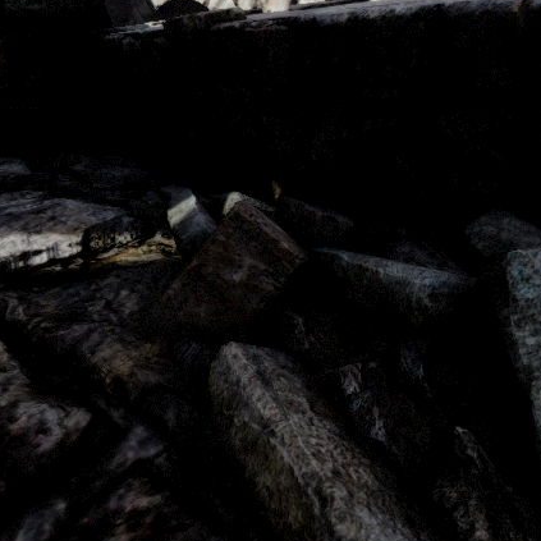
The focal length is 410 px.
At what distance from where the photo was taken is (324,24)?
1.56 m

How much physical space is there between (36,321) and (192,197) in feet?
3.09

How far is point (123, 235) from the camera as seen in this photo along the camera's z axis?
7.32 feet

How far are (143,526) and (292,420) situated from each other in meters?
0.41

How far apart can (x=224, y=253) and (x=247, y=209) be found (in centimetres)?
18

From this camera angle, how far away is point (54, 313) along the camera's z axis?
5.37ft

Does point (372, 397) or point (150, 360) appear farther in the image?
point (150, 360)

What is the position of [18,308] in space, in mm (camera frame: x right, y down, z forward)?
(-902, 134, 1643)

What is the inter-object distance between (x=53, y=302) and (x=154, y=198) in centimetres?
118

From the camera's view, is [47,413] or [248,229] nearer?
[47,413]

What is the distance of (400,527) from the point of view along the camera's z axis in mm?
815

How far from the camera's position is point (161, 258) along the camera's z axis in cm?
207

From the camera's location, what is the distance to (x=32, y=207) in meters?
2.39

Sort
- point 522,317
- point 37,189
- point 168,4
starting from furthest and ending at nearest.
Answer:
point 168,4 → point 37,189 → point 522,317

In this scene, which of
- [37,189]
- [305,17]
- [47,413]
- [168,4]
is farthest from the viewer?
[168,4]

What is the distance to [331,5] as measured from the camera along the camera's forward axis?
2661mm

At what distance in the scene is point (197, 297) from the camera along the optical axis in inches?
60.4

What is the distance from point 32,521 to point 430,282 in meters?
1.08

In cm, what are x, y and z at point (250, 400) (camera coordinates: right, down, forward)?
(-4, 32, 104)

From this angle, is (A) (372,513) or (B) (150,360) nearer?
(A) (372,513)

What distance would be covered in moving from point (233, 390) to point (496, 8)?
132cm

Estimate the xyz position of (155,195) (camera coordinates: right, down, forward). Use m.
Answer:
(-0.73, -0.50, 2.78)

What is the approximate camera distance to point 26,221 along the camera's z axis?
7.35ft
